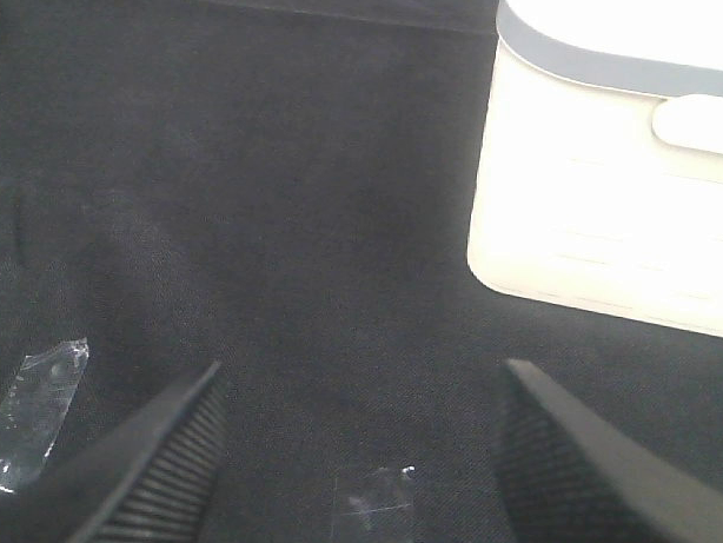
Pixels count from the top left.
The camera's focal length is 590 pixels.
**Question:** Camera-wise, the white bin at pixel column 607, row 213 or the spot at column 329, row 196, which is closer?
**Answer:** the white bin at pixel column 607, row 213

**Question:** How far would I have to move to get from the spot at column 81, row 286 to the white bin at pixel column 607, row 213 in a straight line?
**Answer:** about 13.8 inches

**Question:** What distance separates the spot at column 106, row 244 from the camera?
**Answer:** about 17.4 inches

**Question:** how far away is the spot at column 335, row 164 from the camera in this shot
**Answer:** about 19.8 inches

**Question:** For this image, determine the depth of the spot at column 665, row 267.
**Answer:** about 14.3 inches

